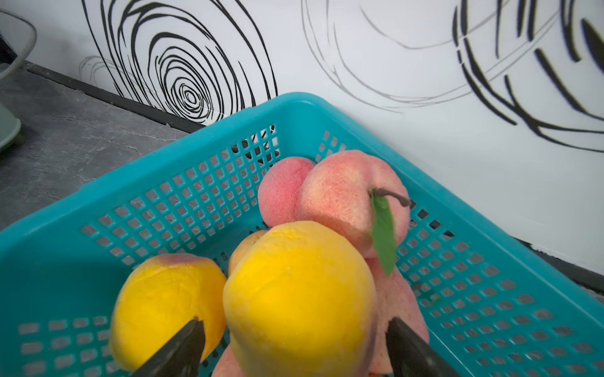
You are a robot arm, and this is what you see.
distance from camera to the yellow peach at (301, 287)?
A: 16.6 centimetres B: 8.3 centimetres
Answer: B
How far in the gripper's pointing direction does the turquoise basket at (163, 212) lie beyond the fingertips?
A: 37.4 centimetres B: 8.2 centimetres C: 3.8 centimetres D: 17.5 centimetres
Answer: B
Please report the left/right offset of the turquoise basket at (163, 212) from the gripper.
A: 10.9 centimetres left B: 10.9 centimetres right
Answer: A
